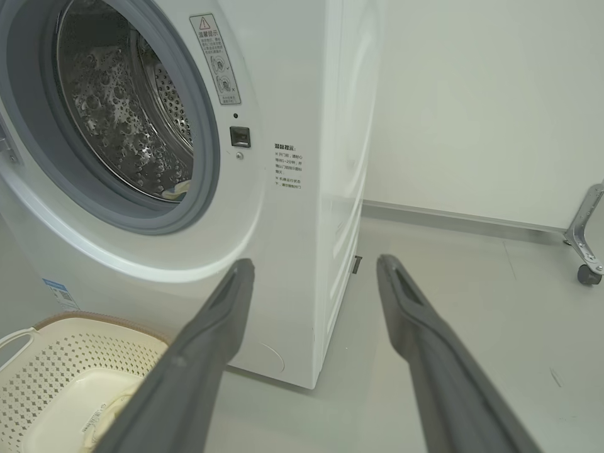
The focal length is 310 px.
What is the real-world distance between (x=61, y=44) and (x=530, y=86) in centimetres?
95.7

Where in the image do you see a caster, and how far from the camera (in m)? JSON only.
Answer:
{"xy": [588, 274], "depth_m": 0.785}

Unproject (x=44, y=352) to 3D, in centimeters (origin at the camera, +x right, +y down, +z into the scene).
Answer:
(-44.8, 22.0, 54.7)

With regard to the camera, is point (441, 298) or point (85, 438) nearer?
point (85, 438)

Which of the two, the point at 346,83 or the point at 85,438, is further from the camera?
the point at 85,438

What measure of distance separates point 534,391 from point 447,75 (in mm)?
731

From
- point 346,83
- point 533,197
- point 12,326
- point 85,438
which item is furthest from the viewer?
point 533,197

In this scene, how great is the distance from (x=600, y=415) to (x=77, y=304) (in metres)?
1.023

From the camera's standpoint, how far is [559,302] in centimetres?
75.1

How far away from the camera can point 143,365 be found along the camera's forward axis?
558mm

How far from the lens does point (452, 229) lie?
1019 millimetres

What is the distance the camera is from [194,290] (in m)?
0.482

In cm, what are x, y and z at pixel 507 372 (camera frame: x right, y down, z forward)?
(41.0, 29.4, 59.7)

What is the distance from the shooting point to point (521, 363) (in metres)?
0.611

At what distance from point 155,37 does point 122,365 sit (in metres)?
0.556

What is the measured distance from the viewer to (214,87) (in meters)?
0.313

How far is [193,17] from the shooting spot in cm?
28.3

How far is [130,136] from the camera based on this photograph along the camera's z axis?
24.80 inches
